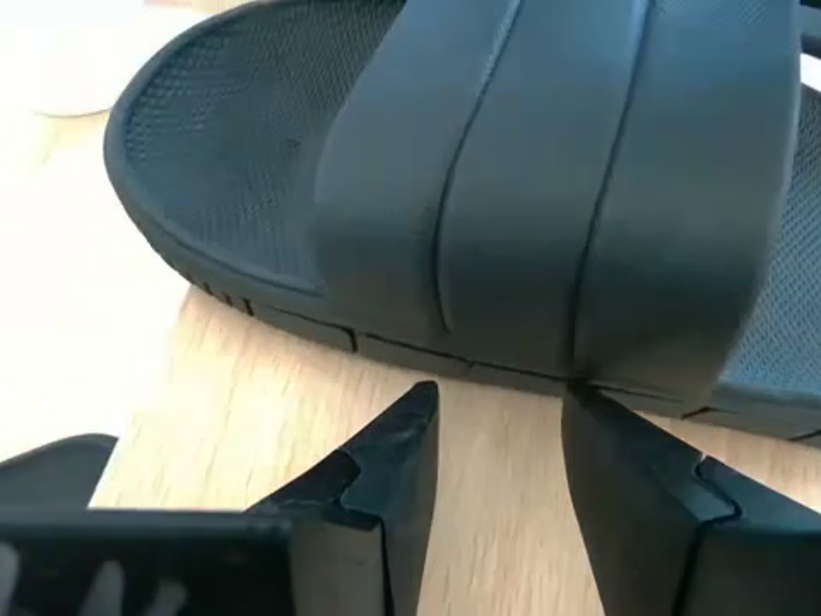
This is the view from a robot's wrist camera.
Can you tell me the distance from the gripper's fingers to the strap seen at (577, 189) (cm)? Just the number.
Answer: 4.7
